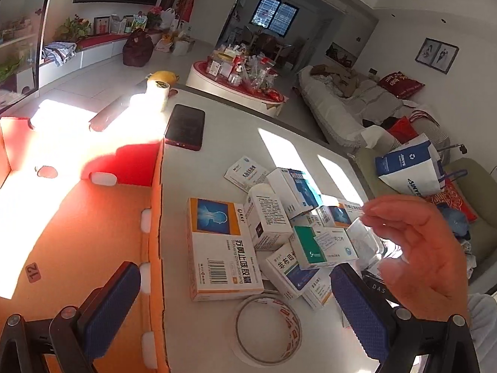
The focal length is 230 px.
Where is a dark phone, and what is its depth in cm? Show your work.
Pixel: (185, 126)
Edges: (168, 122), (203, 131)
Apparent size = sqrt((203 - 168)^2 + (131 - 122)^2) = 36 px
Actual size ≈ 7.3 cm
Distance = focal length * actual size / apparent size = 230 * 7.3 / 36 = 46.6 cm
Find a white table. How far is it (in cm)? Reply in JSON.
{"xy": [209, 369], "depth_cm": 17.7}
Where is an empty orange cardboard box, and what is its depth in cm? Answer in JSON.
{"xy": [52, 238], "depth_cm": 19.7}
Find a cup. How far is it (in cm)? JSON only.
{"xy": [157, 96], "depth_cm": 43.3}
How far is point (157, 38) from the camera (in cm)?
272.7
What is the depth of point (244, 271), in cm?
24.4
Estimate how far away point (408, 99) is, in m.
1.938
